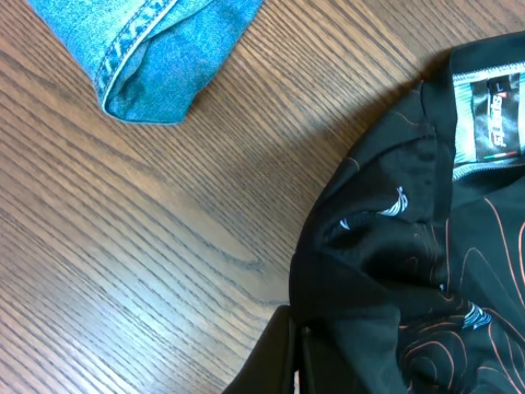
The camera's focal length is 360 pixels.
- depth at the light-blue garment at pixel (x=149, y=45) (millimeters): 193
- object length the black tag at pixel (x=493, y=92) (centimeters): 5.1
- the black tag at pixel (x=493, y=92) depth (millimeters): 218
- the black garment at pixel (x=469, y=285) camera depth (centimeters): 23.5
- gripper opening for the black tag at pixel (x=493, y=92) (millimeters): 27
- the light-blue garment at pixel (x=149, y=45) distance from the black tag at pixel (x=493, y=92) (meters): 0.204
